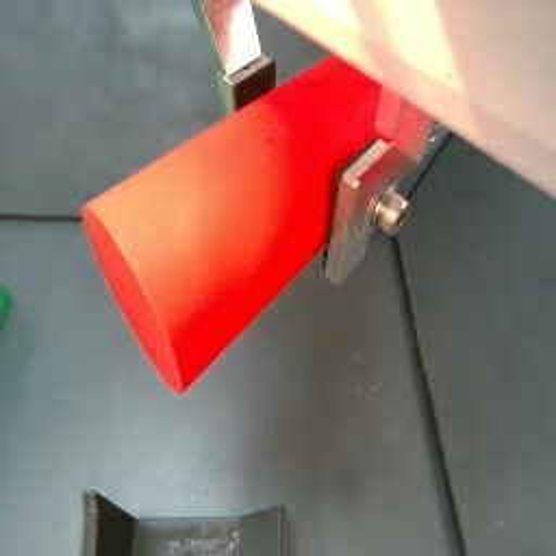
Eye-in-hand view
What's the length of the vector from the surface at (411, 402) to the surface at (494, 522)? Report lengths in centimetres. 7.8 cm.
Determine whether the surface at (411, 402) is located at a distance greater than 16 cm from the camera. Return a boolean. True
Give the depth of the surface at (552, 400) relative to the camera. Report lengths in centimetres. 21.2 cm.
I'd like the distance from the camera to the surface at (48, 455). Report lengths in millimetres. 251 mm.
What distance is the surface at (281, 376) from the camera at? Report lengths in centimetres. 28.2 cm.
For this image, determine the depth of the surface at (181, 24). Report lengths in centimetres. 31.6 cm.
